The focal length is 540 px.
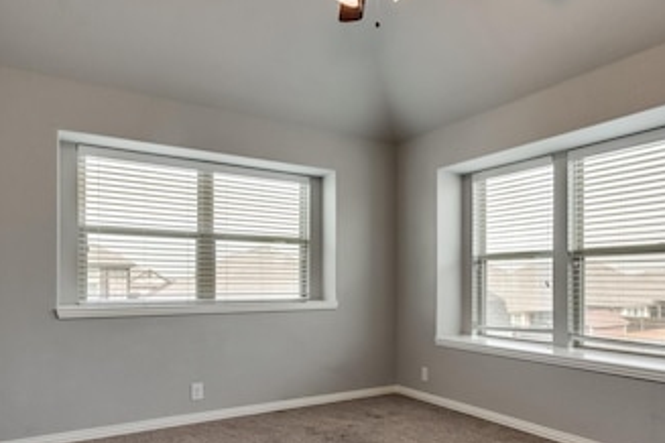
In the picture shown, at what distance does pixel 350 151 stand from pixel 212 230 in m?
1.45

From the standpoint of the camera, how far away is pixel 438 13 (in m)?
3.79

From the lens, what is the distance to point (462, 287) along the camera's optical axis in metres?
4.86

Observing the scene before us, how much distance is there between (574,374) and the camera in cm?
334

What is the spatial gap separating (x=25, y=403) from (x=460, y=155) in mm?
3664

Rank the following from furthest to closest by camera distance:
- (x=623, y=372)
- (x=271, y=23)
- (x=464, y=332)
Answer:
(x=464, y=332) → (x=271, y=23) → (x=623, y=372)

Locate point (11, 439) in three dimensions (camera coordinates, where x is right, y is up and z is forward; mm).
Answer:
(-2056, -1458, 3735)

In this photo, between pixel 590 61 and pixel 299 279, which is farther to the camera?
pixel 299 279

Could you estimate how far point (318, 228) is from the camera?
5.23 m

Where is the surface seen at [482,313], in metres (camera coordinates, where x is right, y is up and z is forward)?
(1.40, -0.86, 4.71)

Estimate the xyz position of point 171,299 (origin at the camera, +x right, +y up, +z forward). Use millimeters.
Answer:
(-1246, -662, 4537)

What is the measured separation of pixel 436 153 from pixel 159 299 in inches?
104

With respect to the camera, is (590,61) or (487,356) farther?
(487,356)

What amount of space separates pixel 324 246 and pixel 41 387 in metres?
2.46

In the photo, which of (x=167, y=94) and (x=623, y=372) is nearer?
(x=623, y=372)

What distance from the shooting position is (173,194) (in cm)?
464

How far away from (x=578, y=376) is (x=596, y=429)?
1.18 ft

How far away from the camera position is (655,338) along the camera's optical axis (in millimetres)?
3211

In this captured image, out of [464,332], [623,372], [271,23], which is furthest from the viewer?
[464,332]

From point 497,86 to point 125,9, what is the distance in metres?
2.52

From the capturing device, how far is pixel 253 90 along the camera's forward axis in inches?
178

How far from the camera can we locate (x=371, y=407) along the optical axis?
4.55 m

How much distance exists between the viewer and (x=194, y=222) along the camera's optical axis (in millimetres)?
4706
